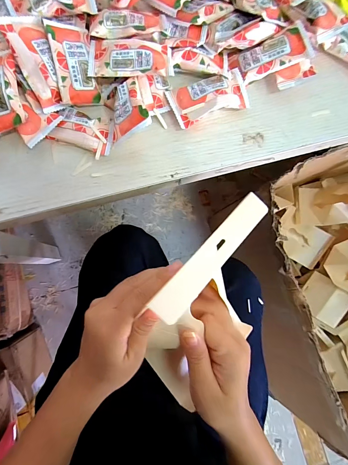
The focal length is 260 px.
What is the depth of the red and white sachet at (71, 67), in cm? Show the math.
Opposite edges: (63, 23), (83, 106)
True span ≈ 7.5 cm
Span in the image = √((83 - 63)² + (106 - 23)²) = 85 px
Distance from the camera = focal length · true span / span in the image = 260 · 7.5 / 85 = 22.9 cm
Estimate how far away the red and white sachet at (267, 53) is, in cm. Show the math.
Opposite edges: (231, 70), (306, 32)
True span ≈ 8.0 cm
Span in the image = √((306 - 231)² + (70 - 32)²) = 84 px
Distance from the camera = focal length · true span / span in the image = 260 · 8.0 / 84 = 24.8 cm
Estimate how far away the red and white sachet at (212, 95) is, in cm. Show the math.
Opposite edges: (172, 111), (245, 86)
True span ≈ 7.4 cm
Span in the image = √((245 - 172)² + (111 - 86)²) = 77 px
Distance from the camera = focal length · true span / span in the image = 260 · 7.4 / 77 = 25.0 cm
